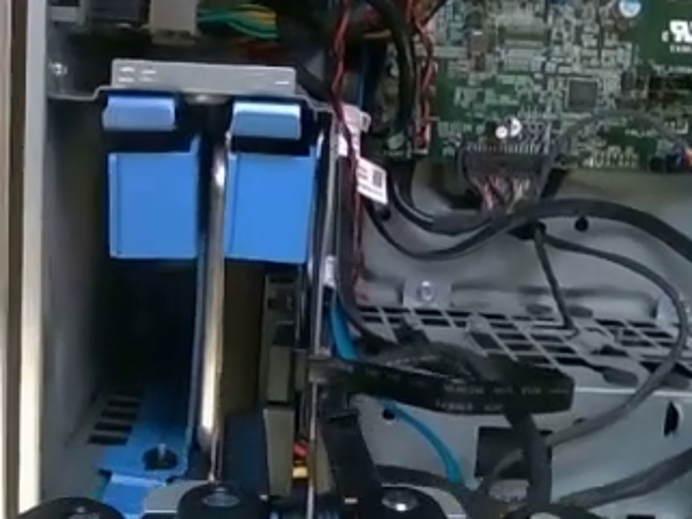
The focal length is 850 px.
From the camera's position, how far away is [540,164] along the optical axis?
347mm

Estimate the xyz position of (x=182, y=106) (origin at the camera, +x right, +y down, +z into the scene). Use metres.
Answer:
(-0.040, -0.037, 0.200)

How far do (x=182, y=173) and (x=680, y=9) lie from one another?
232 mm

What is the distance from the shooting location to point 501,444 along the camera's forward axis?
0.934 feet

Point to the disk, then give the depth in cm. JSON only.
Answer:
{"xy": [210, 304], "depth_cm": 21.6}

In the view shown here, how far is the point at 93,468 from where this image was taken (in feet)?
0.789

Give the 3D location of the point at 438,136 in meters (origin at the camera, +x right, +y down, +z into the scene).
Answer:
(0.036, -0.050, 0.343)

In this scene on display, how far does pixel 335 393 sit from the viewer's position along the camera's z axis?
21.5 cm

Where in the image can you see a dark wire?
[440,384]

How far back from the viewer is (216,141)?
208 mm

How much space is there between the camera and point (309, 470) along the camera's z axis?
8.45 inches

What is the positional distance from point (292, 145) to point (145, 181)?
0.037 metres

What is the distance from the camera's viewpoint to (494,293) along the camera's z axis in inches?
14.68

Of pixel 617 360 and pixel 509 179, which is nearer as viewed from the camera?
pixel 617 360

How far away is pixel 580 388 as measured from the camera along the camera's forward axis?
0.933 ft

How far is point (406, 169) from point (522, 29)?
0.071 meters

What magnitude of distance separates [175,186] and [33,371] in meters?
0.056

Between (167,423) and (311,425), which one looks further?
(167,423)

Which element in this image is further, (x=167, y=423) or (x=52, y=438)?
(x=167, y=423)
